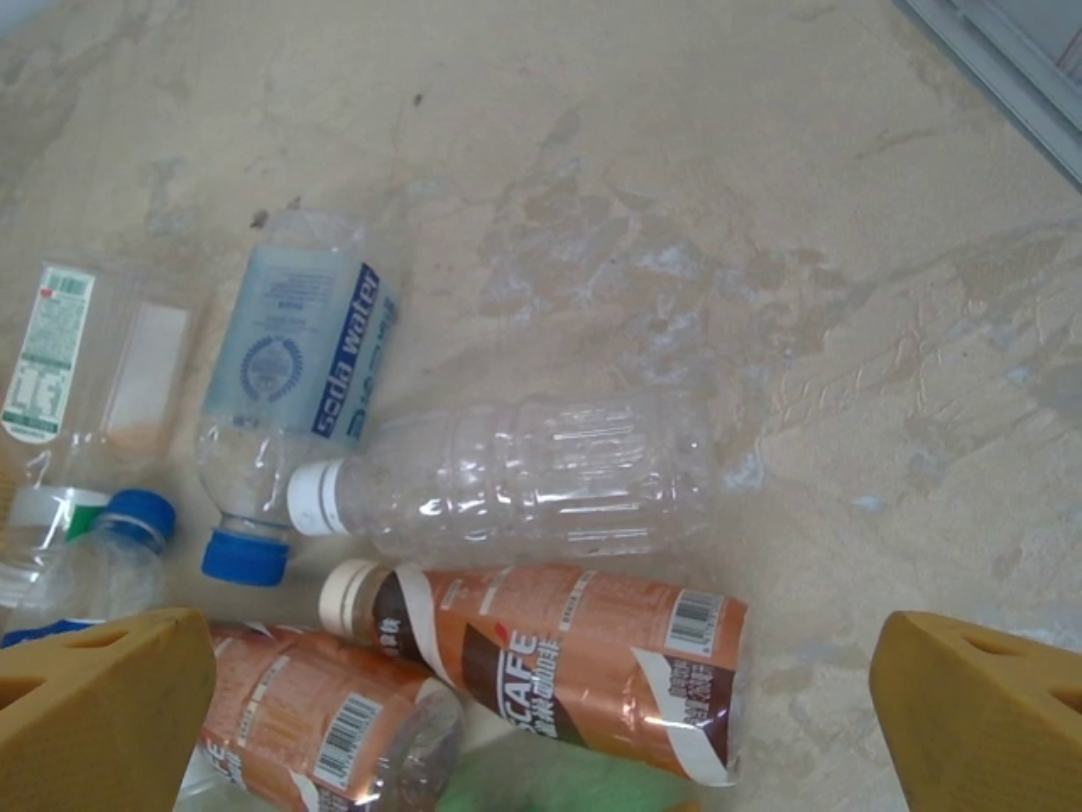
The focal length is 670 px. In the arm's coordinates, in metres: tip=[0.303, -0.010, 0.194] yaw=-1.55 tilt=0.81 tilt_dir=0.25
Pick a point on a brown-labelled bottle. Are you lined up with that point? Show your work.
Brown-labelled bottle: pixel (541, 652)
Spot straight below the gripper: (635, 628)
Error right in the image ≈ -0.030 m
Error up in the image ≈ -0.007 m
Image right, in the arm's axes = (cos(yaw), sin(yaw)) = (cos(-1.55), sin(-1.55)) = (0.021, -1.000)
Image up, in the arm's axes = (-sin(yaw), cos(yaw)) = (1.000, 0.021)
Move = error right × image right + error up × image up = -0.030 × (0.021, -1.000) + (-0.007) × (1.000, 0.021) = (-0.008, 0.030) m
New position = tip + move = (0.303, -0.010) + (-0.008, 0.030) = (0.295, 0.020) m
Length of the move = √((-0.008)² + 0.030²) = 0.031 m
Lined up (within 0.02 m)? 0.031 ≥ 0.02, so no
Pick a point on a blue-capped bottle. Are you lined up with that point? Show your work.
Blue-capped bottle: pixel (288, 406)
Spot straight below the gripper: (635, 628)
Error right in the image ≈ -0.135 m
Error up in the image ≈ 0.084 m
Image right, in the arm's axes = (cos(yaw), sin(yaw)) = (cos(-1.55), sin(-1.55)) = (0.021, -1.000)
Image up, in the arm's axes = (-sin(yaw), cos(yaw)) = (1.000, 0.021)
Move = error right × image right + error up × image up = -0.135 × (0.021, -1.000) + 0.084 × (1.000, 0.021) = (0.081, 0.137) m
New position = tip + move = (0.303, -0.010) + (0.081, 0.137) = (0.384, 0.127) m
Length of the move = √(0.081² + 0.137²) = 0.159 m
Lined up (within 0.02 m)? 0.159 ≥ 0.02, so no
